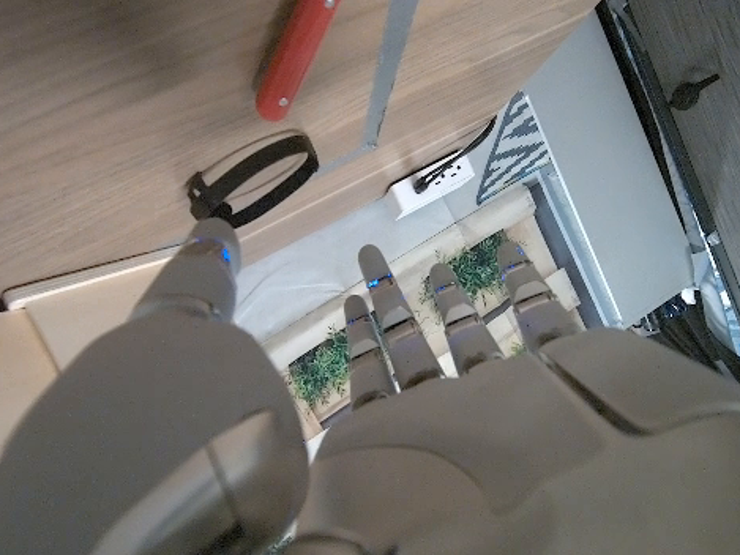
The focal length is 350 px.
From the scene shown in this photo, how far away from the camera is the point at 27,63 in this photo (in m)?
0.124

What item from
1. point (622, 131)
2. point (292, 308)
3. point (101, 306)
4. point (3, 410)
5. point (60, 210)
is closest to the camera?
point (60, 210)

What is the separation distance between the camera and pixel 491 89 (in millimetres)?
393

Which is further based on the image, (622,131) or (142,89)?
(622,131)

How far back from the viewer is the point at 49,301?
28.1 cm

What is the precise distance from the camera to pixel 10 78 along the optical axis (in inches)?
4.94

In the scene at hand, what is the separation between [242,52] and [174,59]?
0.030 m

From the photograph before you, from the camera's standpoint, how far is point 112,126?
0.551 feet

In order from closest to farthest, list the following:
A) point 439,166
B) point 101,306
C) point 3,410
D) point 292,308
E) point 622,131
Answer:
1. point 3,410
2. point 101,306
3. point 439,166
4. point 292,308
5. point 622,131

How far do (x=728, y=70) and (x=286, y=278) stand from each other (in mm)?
1639

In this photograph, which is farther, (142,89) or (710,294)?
(710,294)

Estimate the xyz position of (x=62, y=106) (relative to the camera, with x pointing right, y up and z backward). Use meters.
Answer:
(-0.123, 0.063, -0.146)

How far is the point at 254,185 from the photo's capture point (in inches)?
11.48

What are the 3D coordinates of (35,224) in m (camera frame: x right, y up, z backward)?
(-0.192, 0.028, -0.208)

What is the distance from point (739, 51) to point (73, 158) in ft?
5.929

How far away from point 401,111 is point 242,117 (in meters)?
0.160

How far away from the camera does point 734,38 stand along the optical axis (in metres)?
1.159

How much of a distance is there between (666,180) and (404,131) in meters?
1.764

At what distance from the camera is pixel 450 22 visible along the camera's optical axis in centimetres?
23.0

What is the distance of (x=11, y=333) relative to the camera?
26.4 centimetres

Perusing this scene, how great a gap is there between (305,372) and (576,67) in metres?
1.610

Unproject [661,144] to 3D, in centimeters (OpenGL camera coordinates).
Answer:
(125.3, 52.4, -149.1)
